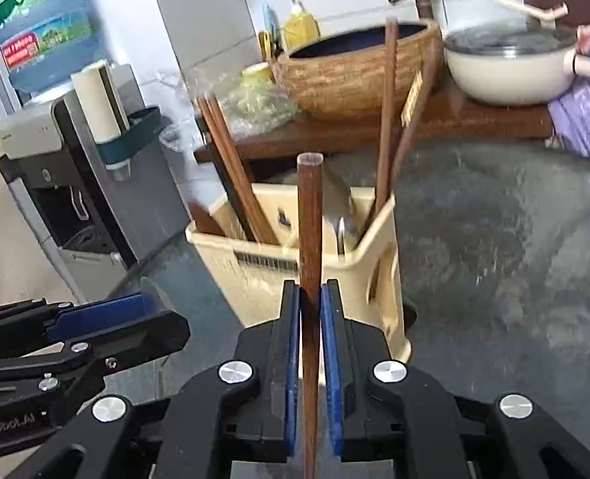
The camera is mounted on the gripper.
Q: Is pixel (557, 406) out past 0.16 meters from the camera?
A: yes
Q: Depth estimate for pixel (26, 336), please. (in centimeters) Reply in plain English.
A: The range from the camera to pixel (26, 336) is 16.8 centimeters.
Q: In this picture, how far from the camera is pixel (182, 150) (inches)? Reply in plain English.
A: Pixel (182, 150) has a depth from the camera of 38.5 inches.
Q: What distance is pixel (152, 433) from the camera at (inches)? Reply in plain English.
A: From the viewpoint of this photo, pixel (152, 433) is 2.9 inches away.
